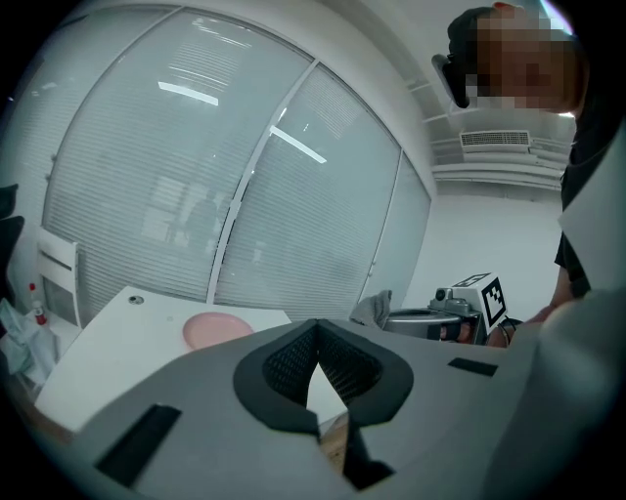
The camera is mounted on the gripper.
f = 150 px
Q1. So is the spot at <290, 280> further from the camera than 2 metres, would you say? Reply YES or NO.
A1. NO

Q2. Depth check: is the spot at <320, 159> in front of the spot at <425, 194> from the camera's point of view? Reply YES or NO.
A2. YES

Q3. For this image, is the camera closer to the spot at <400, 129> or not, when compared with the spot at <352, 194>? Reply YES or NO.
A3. NO

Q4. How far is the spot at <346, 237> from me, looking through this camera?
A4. 0.975 metres

